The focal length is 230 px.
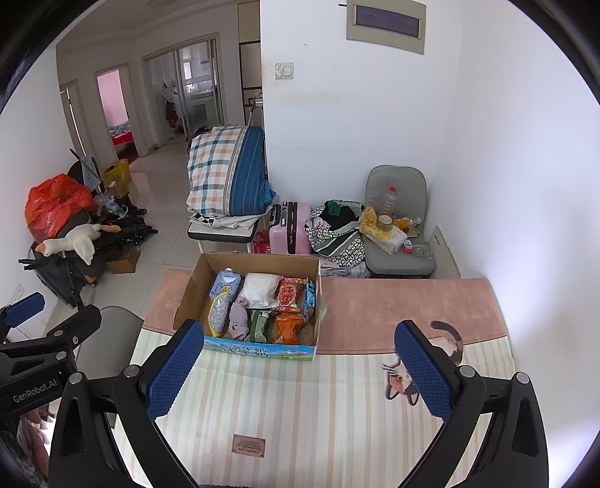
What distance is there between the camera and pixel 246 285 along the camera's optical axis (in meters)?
0.603

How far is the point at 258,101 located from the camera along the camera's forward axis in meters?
2.017

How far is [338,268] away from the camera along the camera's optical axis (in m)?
1.202

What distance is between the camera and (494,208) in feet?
2.073

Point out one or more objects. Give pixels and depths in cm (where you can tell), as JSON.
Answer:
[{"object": "yellow-rimmed mesh pouch", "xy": [218, 314]}, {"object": "grey-purple cloth", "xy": [238, 319], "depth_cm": 54.6}, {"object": "open cardboard box", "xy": [187, 297], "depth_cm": 52.9}, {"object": "blue tissue pack", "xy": [222, 282], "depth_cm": 62.7}, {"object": "striped table mat", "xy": [308, 405], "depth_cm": 44.3}, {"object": "orange pack", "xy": [288, 329], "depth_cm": 52.4}]

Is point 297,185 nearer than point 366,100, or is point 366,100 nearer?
point 366,100

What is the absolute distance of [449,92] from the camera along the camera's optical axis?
0.751 m

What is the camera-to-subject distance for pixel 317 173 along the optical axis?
1230 millimetres

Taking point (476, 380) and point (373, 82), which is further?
point (373, 82)

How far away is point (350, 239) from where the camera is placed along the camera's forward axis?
4.023 feet

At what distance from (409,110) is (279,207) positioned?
90.0 centimetres

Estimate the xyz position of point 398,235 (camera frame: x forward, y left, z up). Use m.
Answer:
(1.119, -0.520, 0.100)

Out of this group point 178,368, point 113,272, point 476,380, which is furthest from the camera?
point 113,272

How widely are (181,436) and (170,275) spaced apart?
511mm

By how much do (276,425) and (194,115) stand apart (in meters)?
4.716

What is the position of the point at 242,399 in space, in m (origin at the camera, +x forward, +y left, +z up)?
(0.448, 0.129, -0.331)

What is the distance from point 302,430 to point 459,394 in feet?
1.589

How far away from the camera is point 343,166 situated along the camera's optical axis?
117.5cm
